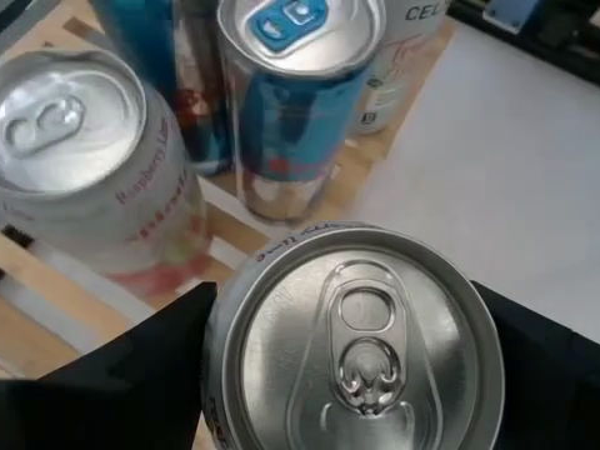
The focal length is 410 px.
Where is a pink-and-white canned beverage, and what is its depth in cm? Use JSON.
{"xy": [69, 138], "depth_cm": 11.6}
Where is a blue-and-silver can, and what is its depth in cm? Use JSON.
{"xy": [300, 44], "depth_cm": 11.9}
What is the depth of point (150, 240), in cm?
15.1
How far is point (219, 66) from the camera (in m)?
0.164
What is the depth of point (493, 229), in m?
0.432
